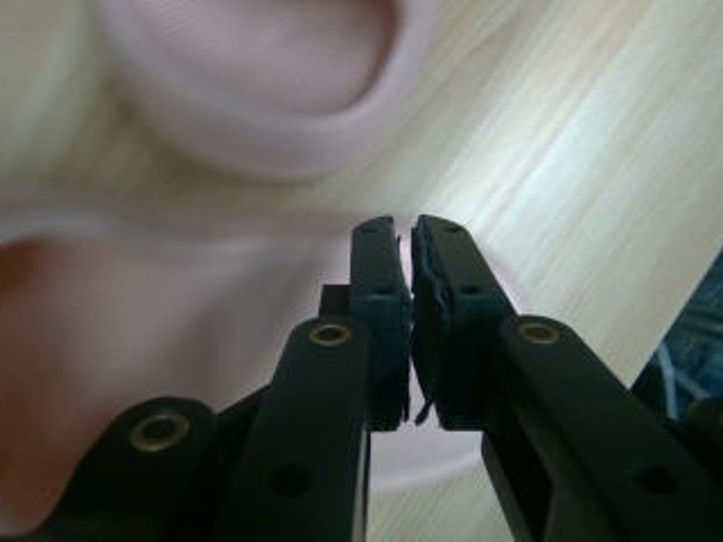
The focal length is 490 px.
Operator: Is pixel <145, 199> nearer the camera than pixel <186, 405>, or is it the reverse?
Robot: Pixel <186, 405>, it seems.
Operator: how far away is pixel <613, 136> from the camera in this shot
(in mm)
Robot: Around 185 mm.
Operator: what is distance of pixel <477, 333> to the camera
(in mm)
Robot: 84 mm from the camera.
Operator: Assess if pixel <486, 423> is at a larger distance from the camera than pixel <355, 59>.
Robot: nope
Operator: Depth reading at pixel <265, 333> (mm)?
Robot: Around 164 mm.
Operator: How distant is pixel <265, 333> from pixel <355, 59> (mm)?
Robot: They're about 101 mm apart.
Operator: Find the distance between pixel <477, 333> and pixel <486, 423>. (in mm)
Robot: Straight line: 17 mm.
